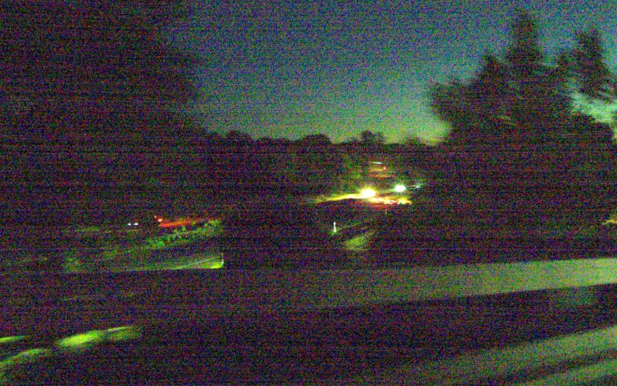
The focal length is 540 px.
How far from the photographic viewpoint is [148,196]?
15.3 m

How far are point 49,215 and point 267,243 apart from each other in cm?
1109

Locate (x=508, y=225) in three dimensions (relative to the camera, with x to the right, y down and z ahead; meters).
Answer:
(4.60, 0.73, 13.16)

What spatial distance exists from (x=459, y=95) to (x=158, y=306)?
8816 millimetres

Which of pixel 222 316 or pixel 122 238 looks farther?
pixel 122 238

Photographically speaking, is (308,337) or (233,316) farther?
(233,316)

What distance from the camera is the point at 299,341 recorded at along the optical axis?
2440 millimetres

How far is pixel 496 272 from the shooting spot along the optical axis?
11613mm

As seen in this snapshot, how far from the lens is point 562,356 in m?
4.00

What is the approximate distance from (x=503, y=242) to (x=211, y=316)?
21.9ft

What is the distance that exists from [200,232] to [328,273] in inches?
1611

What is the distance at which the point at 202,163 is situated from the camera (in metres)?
18.7

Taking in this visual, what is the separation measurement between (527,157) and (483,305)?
341 inches

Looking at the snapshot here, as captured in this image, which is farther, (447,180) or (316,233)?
(316,233)

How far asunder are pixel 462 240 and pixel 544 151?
99.5 inches

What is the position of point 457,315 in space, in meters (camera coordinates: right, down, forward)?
(0.82, 0.65, 3.10)

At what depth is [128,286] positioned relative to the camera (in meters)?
31.1

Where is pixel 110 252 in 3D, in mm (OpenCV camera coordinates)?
(-6712, 1938, 17809)

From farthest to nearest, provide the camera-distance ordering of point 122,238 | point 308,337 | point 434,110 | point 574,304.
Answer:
point 122,238 > point 434,110 > point 574,304 > point 308,337

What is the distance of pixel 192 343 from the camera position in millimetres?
2124

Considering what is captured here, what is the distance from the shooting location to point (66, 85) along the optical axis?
9957 millimetres

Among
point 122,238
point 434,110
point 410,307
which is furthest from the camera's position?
point 122,238

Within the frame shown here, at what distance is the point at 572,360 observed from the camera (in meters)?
3.92
